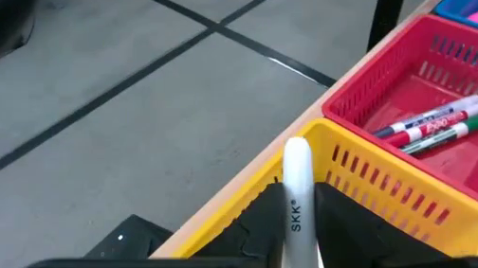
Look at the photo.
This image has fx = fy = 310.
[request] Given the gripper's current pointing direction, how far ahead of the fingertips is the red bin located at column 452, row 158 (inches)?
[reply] Around 4.8 inches
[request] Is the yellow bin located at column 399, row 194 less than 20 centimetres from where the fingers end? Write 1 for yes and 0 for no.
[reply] 1
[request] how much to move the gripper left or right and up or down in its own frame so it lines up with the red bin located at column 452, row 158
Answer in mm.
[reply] 129 millimetres to the right, then 35 millimetres down
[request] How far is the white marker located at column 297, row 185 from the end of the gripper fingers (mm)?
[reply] Around 9 millimetres
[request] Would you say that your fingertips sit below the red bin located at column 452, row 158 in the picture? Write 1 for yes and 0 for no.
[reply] 1
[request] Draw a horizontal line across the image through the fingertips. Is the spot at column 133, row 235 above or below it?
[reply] Below
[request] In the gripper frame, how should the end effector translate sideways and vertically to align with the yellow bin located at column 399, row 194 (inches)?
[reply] 2.5 inches to the right, then 1.3 inches down
